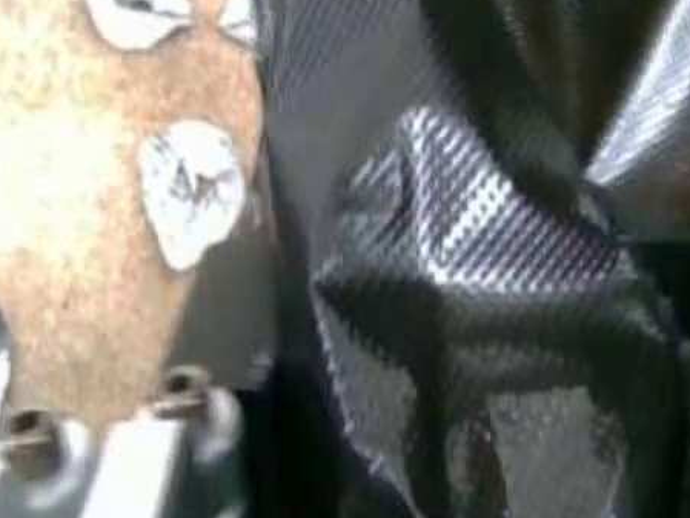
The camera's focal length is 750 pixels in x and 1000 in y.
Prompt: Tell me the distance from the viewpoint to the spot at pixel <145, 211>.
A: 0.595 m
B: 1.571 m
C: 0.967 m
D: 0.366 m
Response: D

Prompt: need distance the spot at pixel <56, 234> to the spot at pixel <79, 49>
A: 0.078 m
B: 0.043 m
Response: A

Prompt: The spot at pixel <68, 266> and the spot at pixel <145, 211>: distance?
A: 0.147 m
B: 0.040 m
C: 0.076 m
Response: B

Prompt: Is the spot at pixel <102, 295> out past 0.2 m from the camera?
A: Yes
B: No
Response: A

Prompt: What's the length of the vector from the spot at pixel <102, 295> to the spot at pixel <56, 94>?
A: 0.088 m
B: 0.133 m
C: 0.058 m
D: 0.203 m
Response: A

